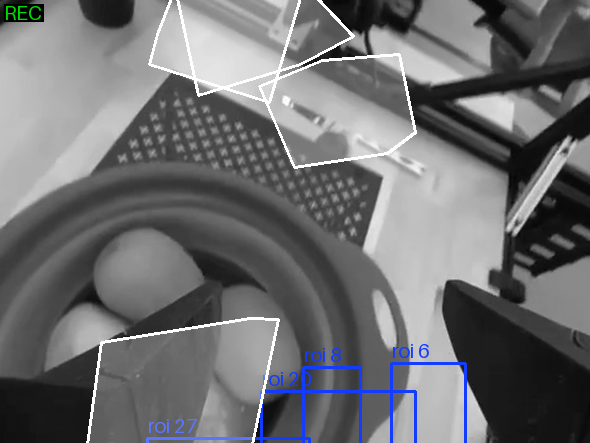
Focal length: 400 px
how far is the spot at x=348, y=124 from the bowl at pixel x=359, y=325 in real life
425 millimeters.

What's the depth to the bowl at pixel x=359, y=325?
215 millimeters.

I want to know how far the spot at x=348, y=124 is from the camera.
589 millimeters.

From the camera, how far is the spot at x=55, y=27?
506 millimeters.

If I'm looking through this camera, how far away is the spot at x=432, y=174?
597 millimeters.

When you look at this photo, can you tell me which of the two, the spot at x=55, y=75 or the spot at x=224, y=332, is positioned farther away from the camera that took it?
The spot at x=55, y=75.

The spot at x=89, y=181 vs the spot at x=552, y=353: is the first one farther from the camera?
Yes.

